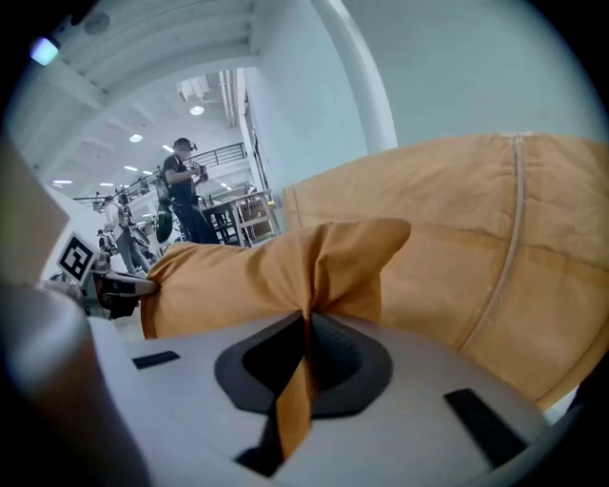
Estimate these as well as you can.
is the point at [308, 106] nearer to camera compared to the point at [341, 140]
No
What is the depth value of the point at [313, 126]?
The distance between the lens and the point at [313, 126] is 71.5 centimeters.
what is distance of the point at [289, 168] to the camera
Measured from the camera, the point at [289, 168] is 131.2 centimeters away.
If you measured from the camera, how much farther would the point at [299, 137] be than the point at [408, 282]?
The additional distance from the camera to the point at [299, 137], beyond the point at [408, 282], is 48.2 centimeters.
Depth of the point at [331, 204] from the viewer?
The range from the camera to the point at [331, 204] is 74.2 centimeters.
